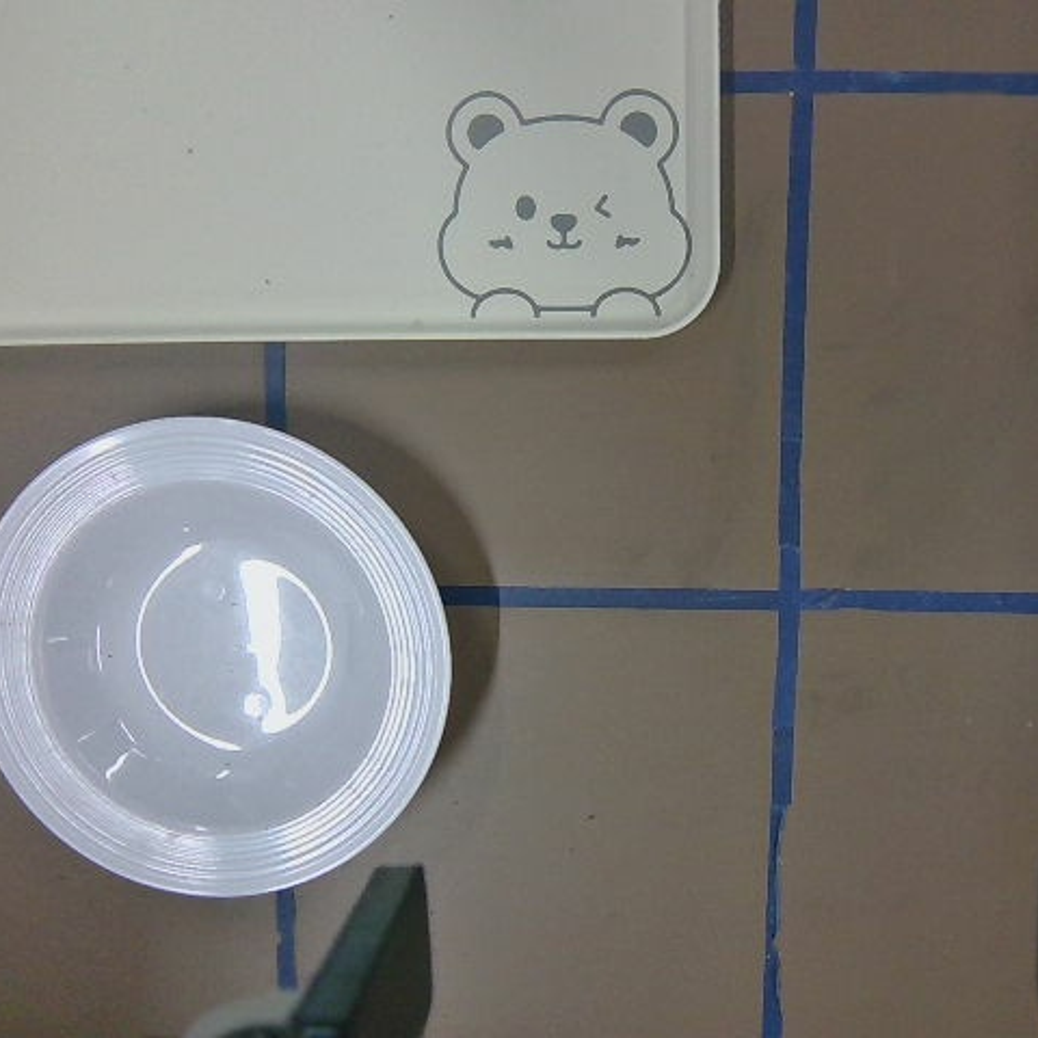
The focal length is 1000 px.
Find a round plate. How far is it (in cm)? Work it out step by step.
Position in the image: (208, 658)
Edges: (208, 420), (208, 894)
Span in pixels = 894 - 420 = 474 px
Real span ≈ 22.3 cm
Distance from the camera = focal length * real span / span in pixels = 1000 * 22.3 / 474 = 47.0 cm
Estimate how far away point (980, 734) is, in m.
0.489
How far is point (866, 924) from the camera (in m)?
0.501
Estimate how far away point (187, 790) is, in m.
0.479
